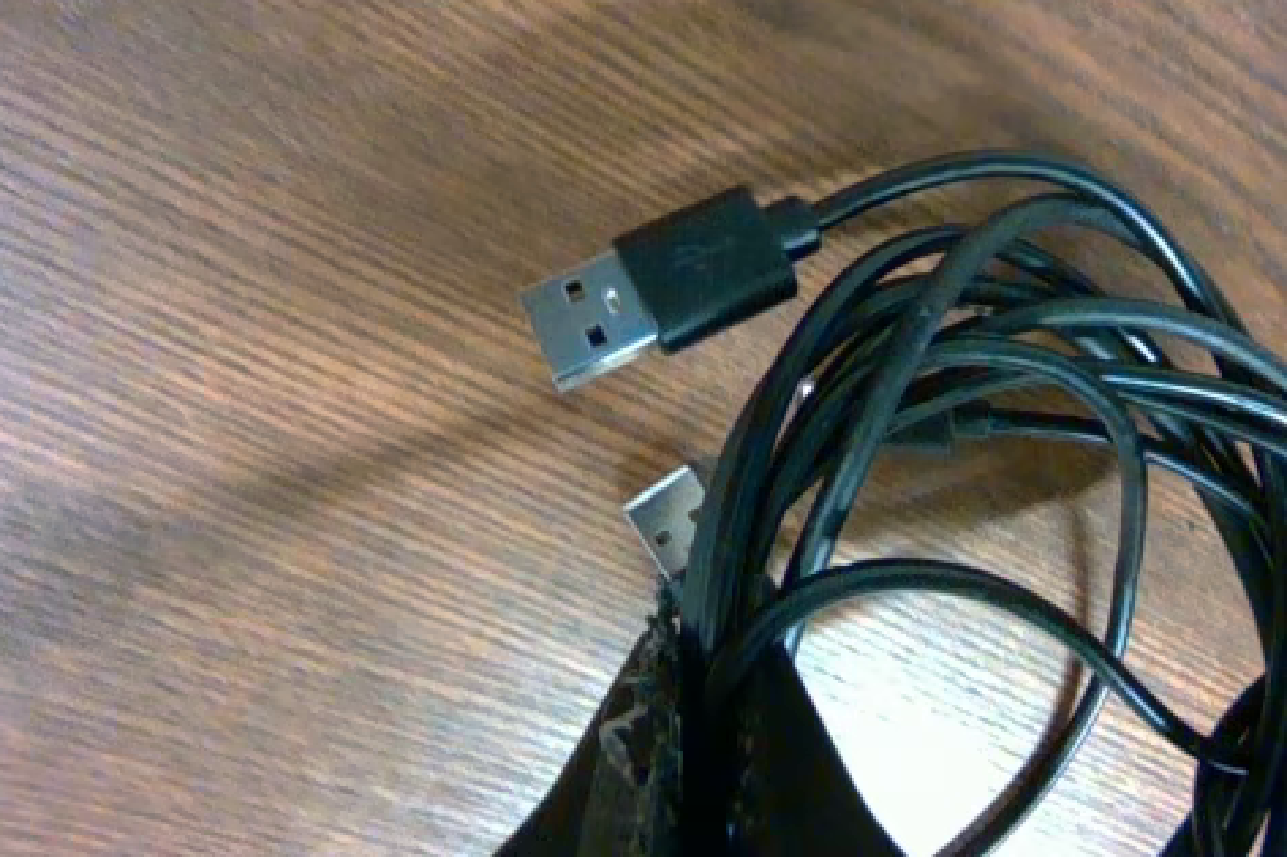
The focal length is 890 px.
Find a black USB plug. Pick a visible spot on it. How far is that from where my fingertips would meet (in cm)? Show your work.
Where the fingertips would meet: pixel (719, 682), depth: about 9.5 cm
Black USB plug: pixel (659, 287), depth: about 11.6 cm
Ahead = object depth - fingertip depth = 11.6 - 9.5 = 2.1 cm
Right of the fingertips: about -0.8 cm
Down from the fingertips: about -4.5 cm
Total distance = sqrt(ahead^2 + right^2 + down^2) = sqrt(2.1^2 + (-0.8)^2 + (-4.5)^2) = 5.0 cm
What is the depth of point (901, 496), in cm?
14.5
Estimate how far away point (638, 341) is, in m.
0.115
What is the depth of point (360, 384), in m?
0.122
